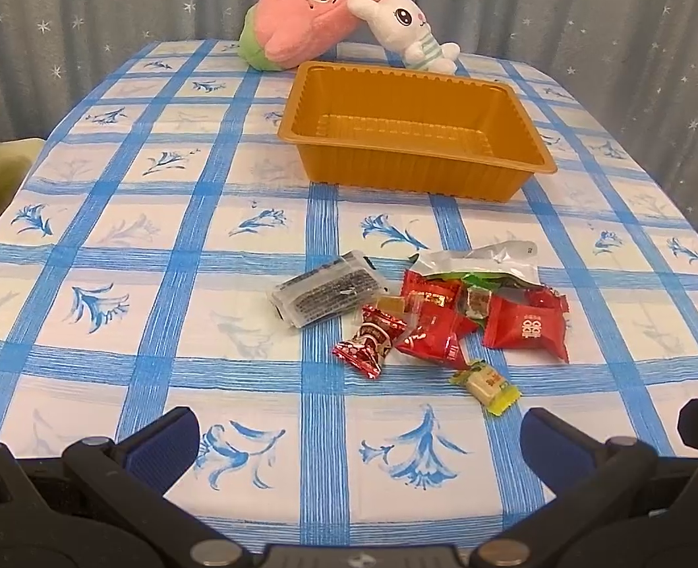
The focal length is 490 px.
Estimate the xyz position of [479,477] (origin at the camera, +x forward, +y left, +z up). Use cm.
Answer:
(27.3, -7.8, -11.7)

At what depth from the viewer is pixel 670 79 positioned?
989 mm

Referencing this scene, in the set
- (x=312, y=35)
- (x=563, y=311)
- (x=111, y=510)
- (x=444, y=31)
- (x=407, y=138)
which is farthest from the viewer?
(x=444, y=31)

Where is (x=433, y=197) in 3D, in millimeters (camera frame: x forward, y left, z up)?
(490, -85, 88)

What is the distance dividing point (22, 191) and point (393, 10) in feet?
1.803

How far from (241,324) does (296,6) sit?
1.773ft

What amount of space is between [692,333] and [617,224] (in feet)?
0.537

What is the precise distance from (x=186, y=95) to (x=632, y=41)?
3.125ft

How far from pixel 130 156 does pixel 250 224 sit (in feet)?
0.655

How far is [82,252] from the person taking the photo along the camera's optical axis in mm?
388

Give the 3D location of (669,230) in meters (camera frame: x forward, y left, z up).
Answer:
(0.498, -0.383, 0.066)

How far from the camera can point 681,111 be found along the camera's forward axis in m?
1.024

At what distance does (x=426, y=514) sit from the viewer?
255mm

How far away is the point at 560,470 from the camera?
105 millimetres

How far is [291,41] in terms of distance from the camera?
0.636 metres

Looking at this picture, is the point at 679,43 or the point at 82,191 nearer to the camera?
the point at 82,191

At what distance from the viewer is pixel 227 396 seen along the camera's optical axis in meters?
0.304

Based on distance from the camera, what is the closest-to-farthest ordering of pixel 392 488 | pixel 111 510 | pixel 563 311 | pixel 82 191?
pixel 111 510 → pixel 392 488 → pixel 563 311 → pixel 82 191

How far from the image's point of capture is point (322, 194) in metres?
0.479

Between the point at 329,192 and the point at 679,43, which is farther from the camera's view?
the point at 679,43

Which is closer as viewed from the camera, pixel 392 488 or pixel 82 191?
pixel 392 488

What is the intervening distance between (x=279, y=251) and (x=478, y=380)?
0.196m

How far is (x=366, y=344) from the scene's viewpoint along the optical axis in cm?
32.4
